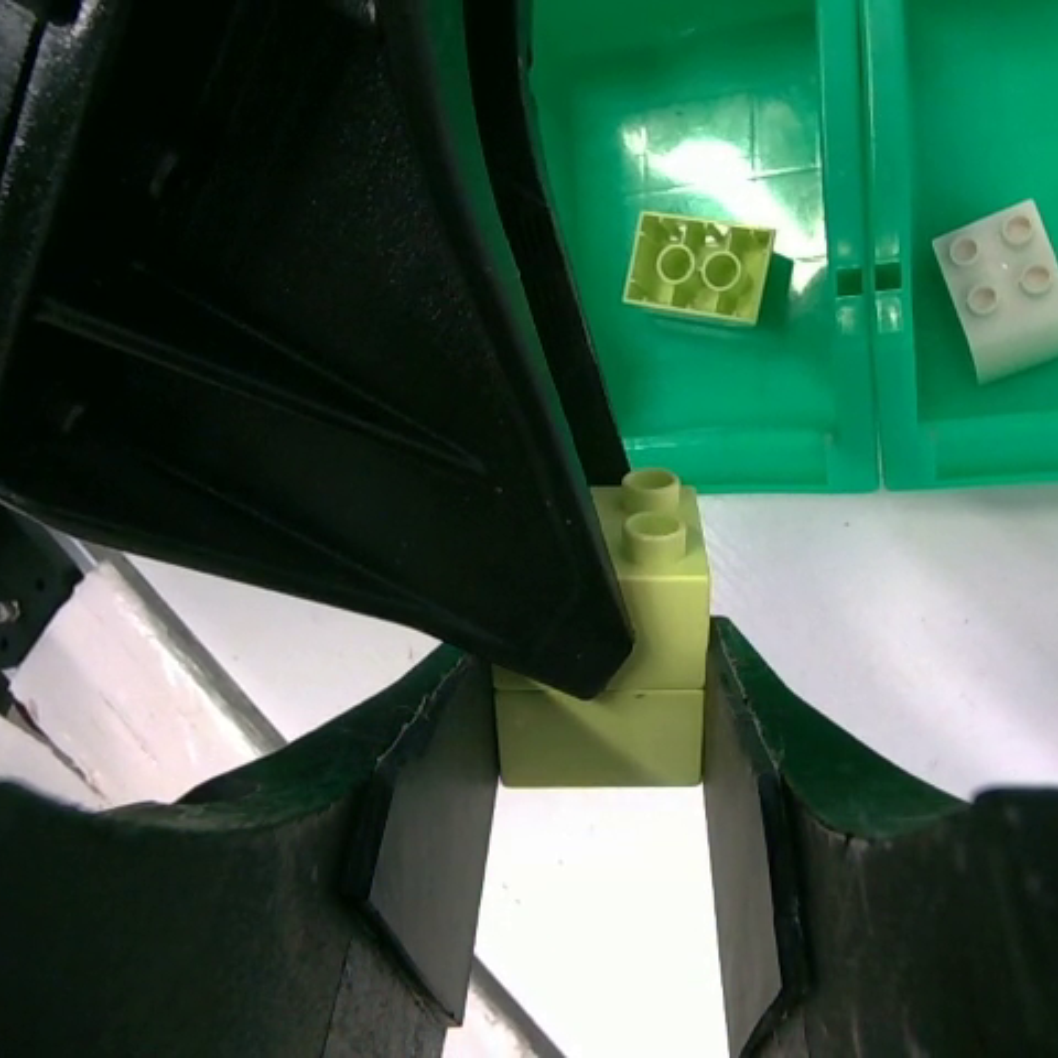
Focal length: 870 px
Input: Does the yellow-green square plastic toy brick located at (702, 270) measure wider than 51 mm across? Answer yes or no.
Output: No
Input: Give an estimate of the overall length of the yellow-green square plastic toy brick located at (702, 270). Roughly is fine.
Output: Approx. 46 mm
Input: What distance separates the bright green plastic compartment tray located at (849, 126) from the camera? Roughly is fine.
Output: Approx. 223 mm
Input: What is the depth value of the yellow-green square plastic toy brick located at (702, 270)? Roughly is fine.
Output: Approx. 292 mm
